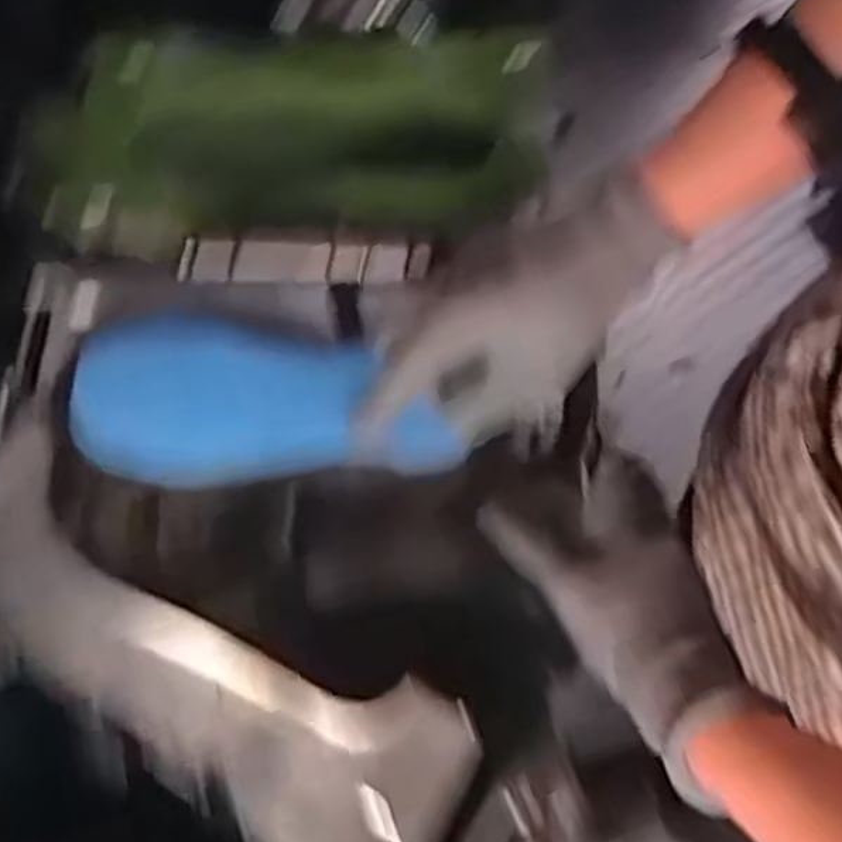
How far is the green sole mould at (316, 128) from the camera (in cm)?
66.2
